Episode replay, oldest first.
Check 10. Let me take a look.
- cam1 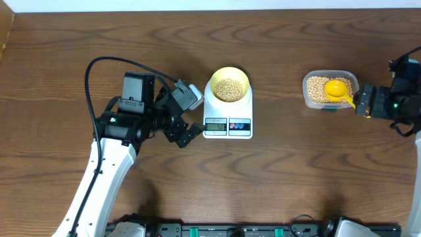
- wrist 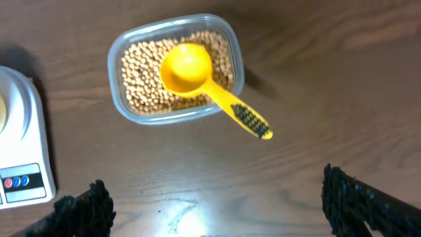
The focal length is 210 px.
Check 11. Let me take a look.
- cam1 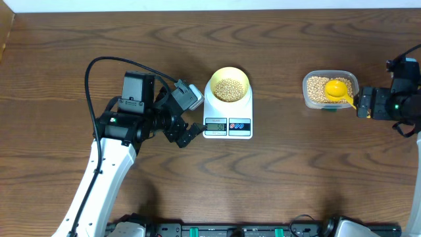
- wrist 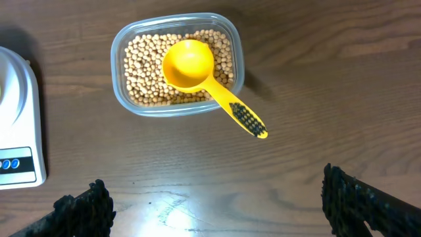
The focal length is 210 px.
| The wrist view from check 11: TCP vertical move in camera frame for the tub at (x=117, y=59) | up |
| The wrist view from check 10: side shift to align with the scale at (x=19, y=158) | left by 0.284 meters |
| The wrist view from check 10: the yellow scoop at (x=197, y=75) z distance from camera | 0.258 meters |
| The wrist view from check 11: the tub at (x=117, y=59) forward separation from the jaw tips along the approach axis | 0.198 meters |
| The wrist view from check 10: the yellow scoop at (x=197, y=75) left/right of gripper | left |
